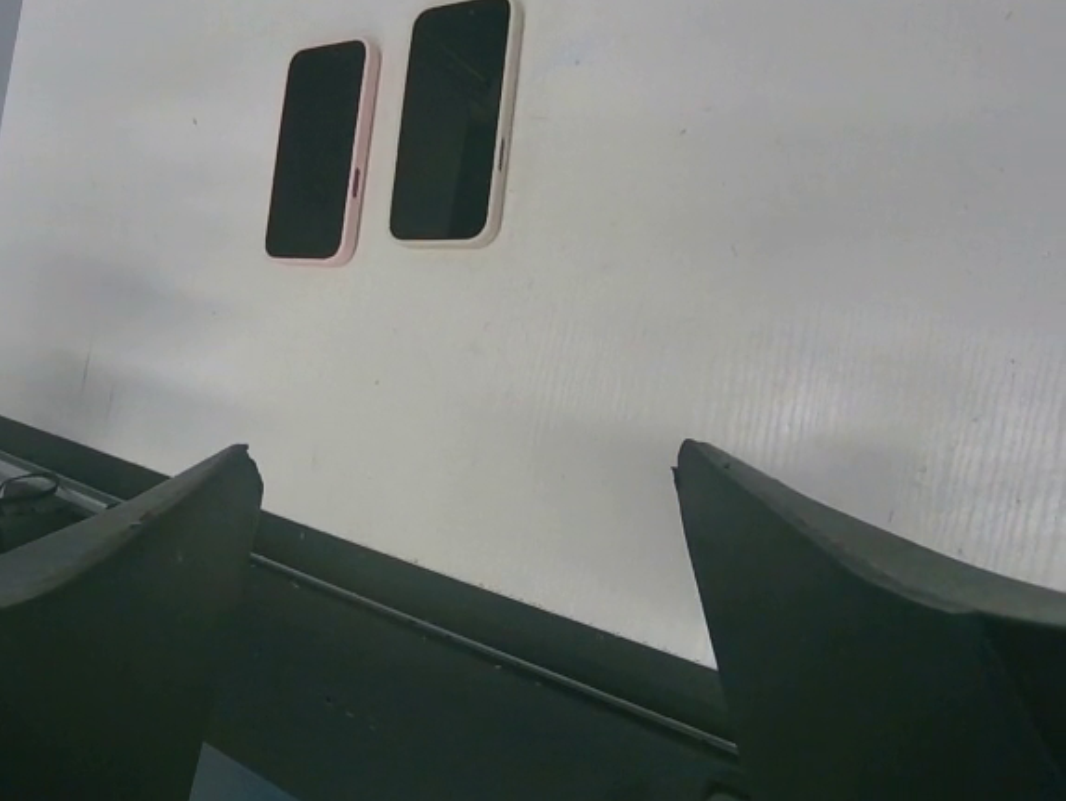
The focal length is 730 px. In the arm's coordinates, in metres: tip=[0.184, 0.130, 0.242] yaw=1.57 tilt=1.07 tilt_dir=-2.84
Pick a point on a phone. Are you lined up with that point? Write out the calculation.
Phone: pixel (329, 105)
Where the gripper would land, going straight down: (704, 452)
Offset right in the image ≈ -0.234 m
Offset up in the image ≈ 0.231 m
Image right, in the arm's axes = (cos(yaw), sin(yaw)) = (cos(1.57), sin(1.57)) = (0.001, 1.000)
Image up, in the arm's axes = (-sin(yaw), cos(yaw)) = (-1.000, 0.001)
Move = offset right · image right + offset up · image up = -0.234 · (0.001, 1.000) + 0.231 · (-1.000, 0.001) = (-0.231, -0.234) m
Goal = tip + move = (0.184, 0.130) + (-0.231, -0.234) = (-0.047, -0.104) m
Distance to move = √((-0.231)² + (-0.234)²) = 0.329 m
Lined up (within 0.02 m)? 0.329 ≥ 0.02, so no
